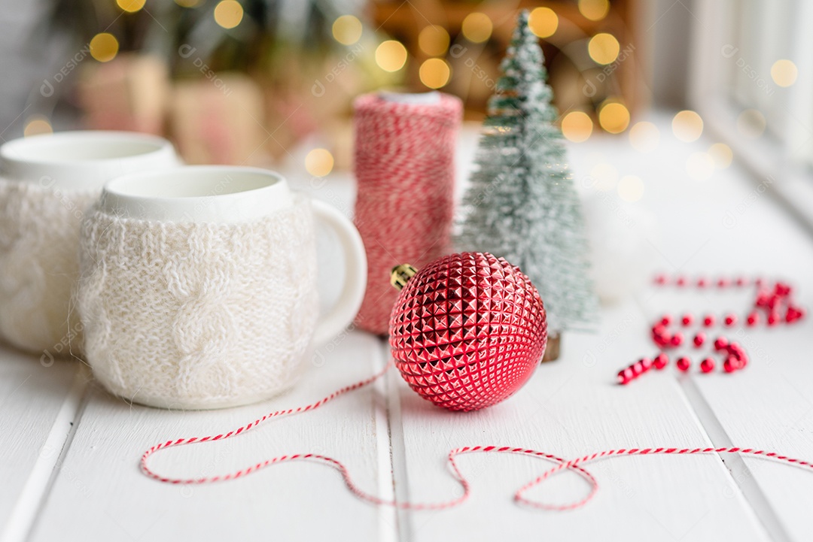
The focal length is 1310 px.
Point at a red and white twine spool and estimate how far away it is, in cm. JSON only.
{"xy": [403, 191], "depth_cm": 63.2}
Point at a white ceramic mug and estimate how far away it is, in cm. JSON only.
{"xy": [208, 285], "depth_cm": 54.0}
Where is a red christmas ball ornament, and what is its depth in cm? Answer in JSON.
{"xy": [466, 330], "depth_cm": 53.9}
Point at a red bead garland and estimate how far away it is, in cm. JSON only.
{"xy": [727, 348], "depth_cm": 62.4}
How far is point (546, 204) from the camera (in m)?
0.61
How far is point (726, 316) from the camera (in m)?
0.67
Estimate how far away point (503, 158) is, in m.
0.61
